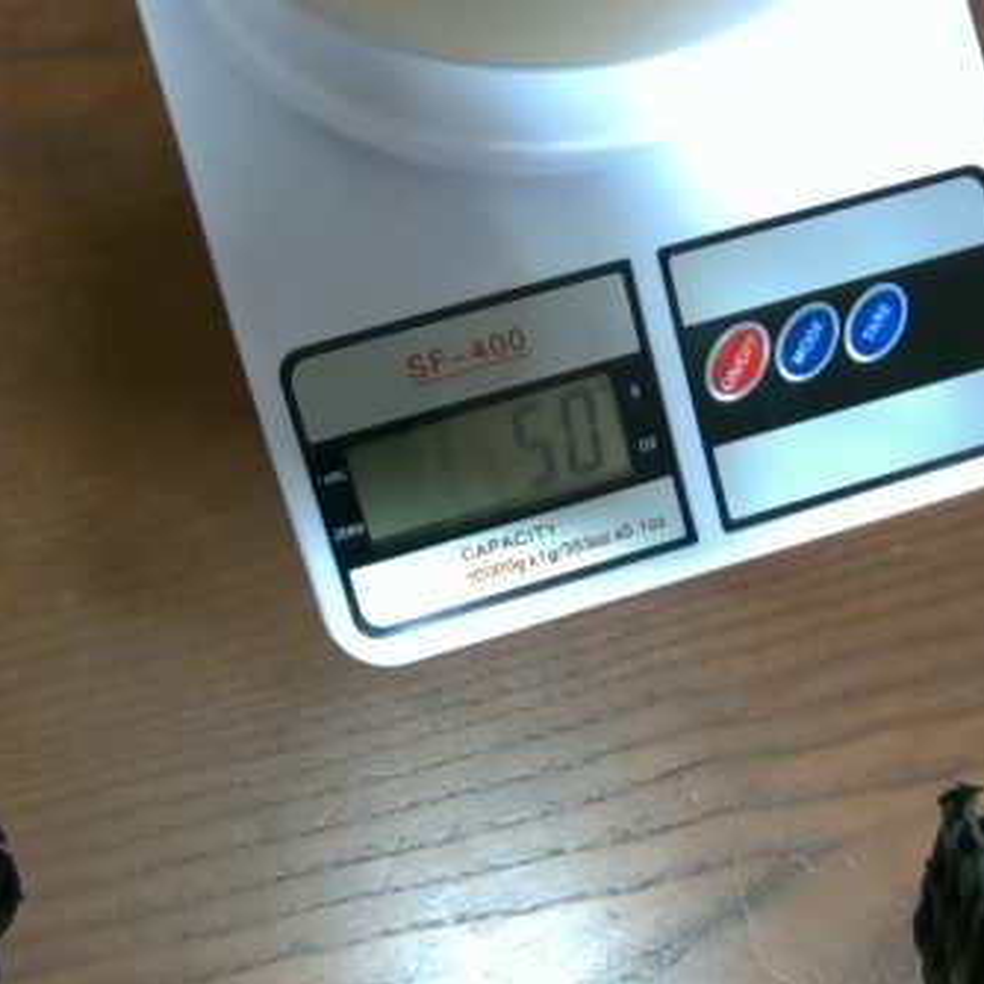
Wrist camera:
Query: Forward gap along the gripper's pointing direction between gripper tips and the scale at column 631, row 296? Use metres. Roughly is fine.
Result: 0.11m in the pointing direction.
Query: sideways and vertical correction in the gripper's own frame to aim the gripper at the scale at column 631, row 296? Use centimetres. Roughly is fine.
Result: It's 3cm to the right and 3cm up.
